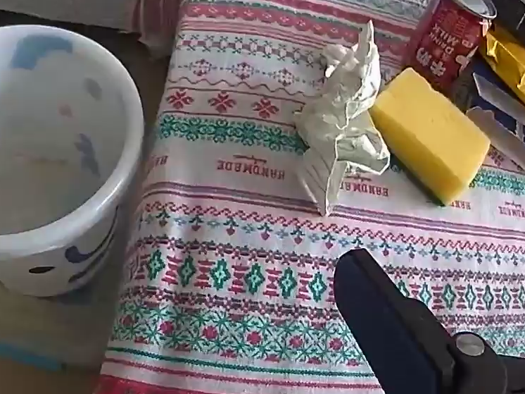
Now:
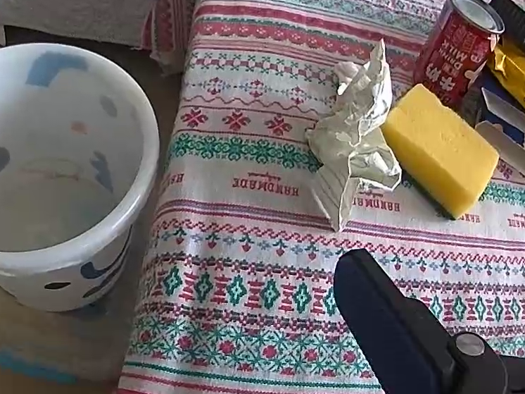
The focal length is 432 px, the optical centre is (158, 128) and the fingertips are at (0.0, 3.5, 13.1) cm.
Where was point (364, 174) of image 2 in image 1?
[351, 157]
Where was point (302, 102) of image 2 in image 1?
[289, 84]
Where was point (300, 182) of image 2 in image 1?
[287, 165]
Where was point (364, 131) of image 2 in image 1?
[352, 114]
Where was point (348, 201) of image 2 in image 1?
[335, 185]
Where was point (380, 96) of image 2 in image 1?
[368, 79]
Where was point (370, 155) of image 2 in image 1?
[358, 138]
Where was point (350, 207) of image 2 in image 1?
[337, 191]
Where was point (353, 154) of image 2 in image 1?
[340, 137]
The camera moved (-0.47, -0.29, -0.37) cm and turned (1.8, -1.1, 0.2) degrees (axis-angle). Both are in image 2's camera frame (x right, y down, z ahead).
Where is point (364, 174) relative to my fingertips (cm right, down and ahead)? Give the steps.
Same point in image 1: (351, 157)
Lens distortion: too large to triangulate
Depth ≈ 21.9 cm
Right of the camera ≈ 11.4 cm
Down from the camera ≈ 2.6 cm
Offset = (right, down, depth) - fingertips = (11.4, 2.6, 21.9) - (0.0, 3.5, 13.1) = (11.4, -0.9, 8.8) cm
Between the fingers? no
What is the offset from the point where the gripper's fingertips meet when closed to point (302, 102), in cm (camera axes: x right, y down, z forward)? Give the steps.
Same point in image 1: (289, 84)
Lens distortion: small
With the camera's turn undone = (289, 84) rotated by (-1.8, 1.1, -0.2) degrees = (298, 97)
Parallax in y = 97 - 102 = -5 px, too small to triangulate
Depth ≈ 29.0 cm
Right of the camera ≈ 10.1 cm
Down from the camera ≈ -1.8 cm
Offset = (right, down, depth) - fingertips = (10.1, -1.8, 29.0) - (0.0, 3.5, 13.1) = (10.1, -5.3, 15.9) cm
Between the fingers? no
